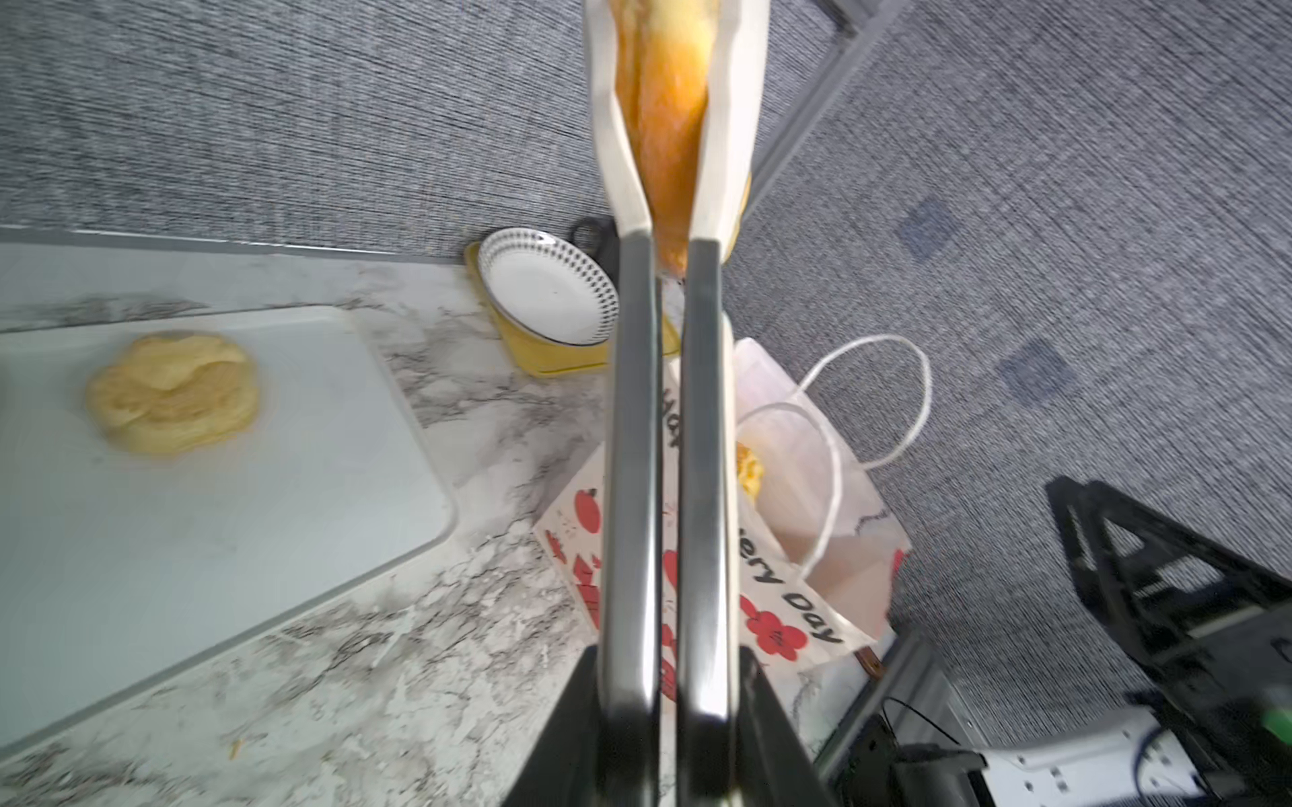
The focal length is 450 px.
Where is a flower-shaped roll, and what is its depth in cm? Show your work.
Location: (175, 391)
Edges: (168, 335), (177, 455)
Apparent size = √((177 - 168)² + (455 - 335)²) = 120 px
Actual size ≈ 8.9 cm
Distance from the camera = focal length × actual size / apparent size = 450 × 8.9 / 120 = 33.4 cm
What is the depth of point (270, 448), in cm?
37.8
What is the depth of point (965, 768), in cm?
41.1
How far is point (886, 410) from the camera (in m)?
0.72
